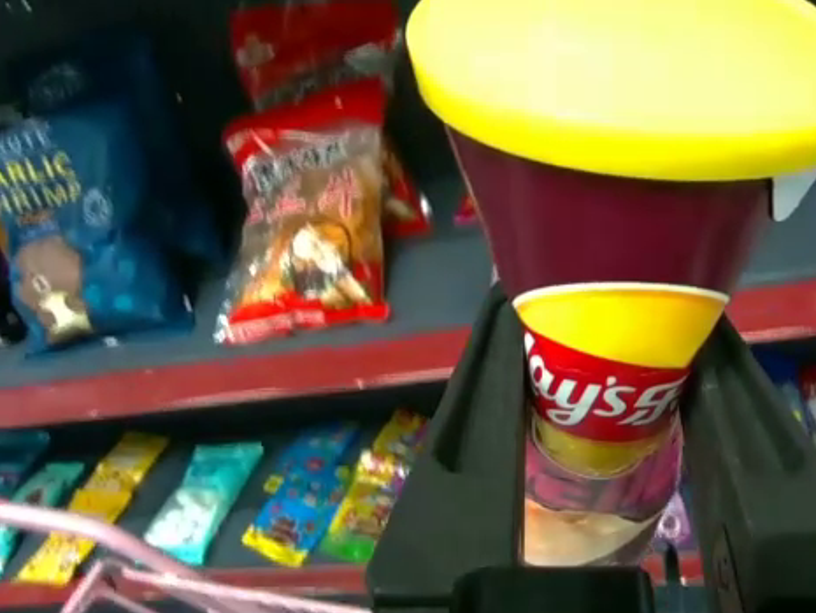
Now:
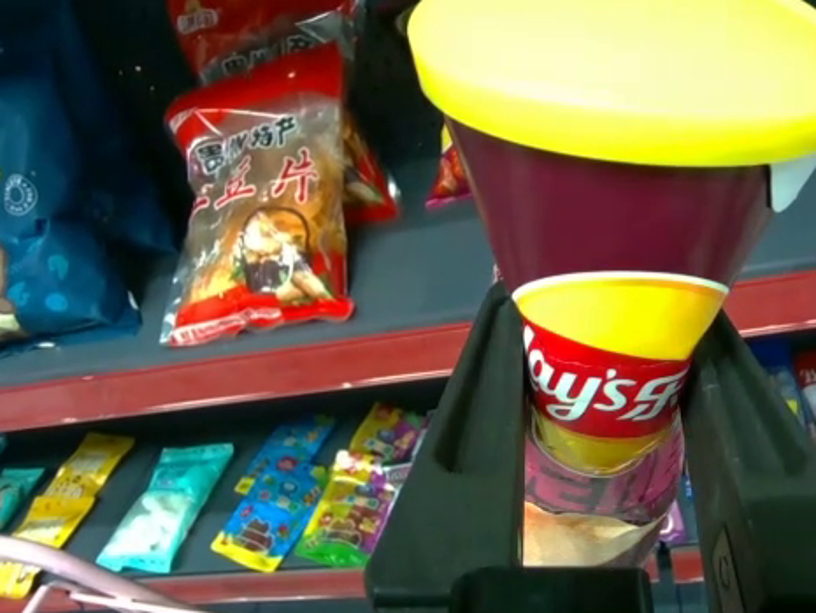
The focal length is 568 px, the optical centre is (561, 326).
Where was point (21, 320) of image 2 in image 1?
[92, 319]
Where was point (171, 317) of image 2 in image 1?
[223, 318]
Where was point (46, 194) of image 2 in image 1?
[119, 206]
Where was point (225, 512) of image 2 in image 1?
[255, 508]
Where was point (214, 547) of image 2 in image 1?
[245, 540]
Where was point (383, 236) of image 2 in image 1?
[416, 248]
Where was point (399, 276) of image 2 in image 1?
[430, 284]
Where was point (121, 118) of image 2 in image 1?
[182, 139]
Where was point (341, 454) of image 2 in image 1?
[365, 455]
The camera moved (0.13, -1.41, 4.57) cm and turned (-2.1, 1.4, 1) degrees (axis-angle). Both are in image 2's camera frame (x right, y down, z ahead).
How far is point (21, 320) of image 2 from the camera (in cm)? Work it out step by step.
In image 1: (92, 319)
Lens distortion: too large to triangulate
Estimated depth ≈ 52.0 cm
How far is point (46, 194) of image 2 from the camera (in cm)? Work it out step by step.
In image 1: (119, 206)
Lens distortion: too large to triangulate
Estimated depth ≈ 53.0 cm
